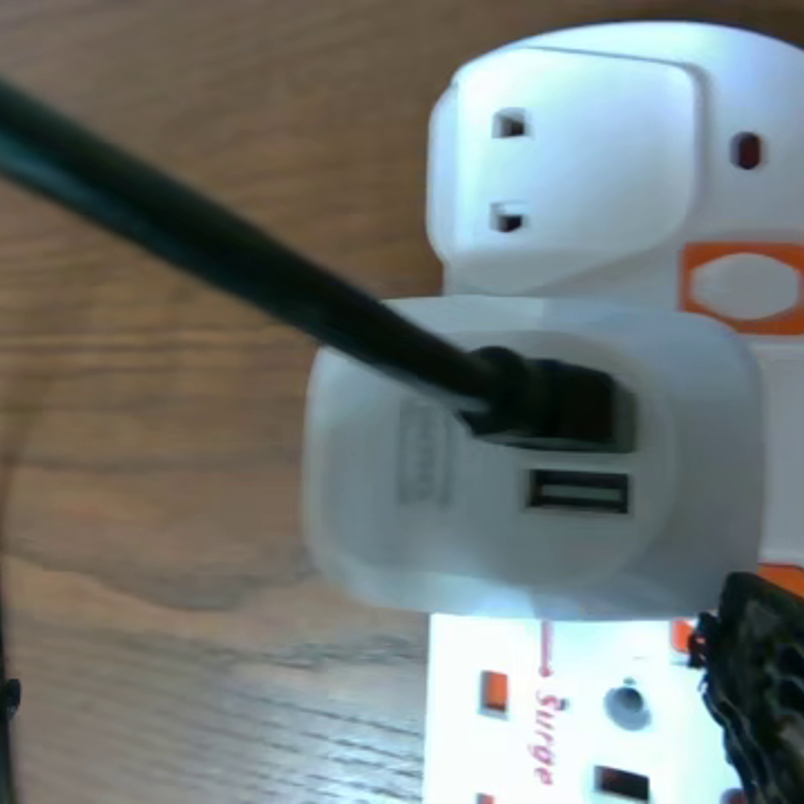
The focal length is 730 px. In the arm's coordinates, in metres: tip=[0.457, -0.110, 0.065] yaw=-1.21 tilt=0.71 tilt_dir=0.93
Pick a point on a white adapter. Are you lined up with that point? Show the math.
White adapter: at (465, 525)
Spot straight below the gripper: (434, 615)
Error right in the image ≈ 0.016 m
Error up in the image ≈ 0.019 m
Image right, in the arm's axes = (cos(yaw), sin(yaw)) = (cos(-1.21), sin(-1.21)) = (0.353, -0.936)
Image up, in the arm's axes = (-sin(yaw), cos(yaw)) = (0.936, 0.353)
Move = error right * image right + error up * image up = 0.016 * (0.353, -0.936) + 0.019 * (0.936, 0.353) = (0.023, -0.008) m
Target = tip + move = (0.457, -0.110) + (0.023, -0.008) = (0.480, -0.118) m
Length of the move = sqrt(0.023^2 + (-0.008)^2) = 0.024 m
Lined up (within 0.02 m)? 0.024 >= 0.02, so no
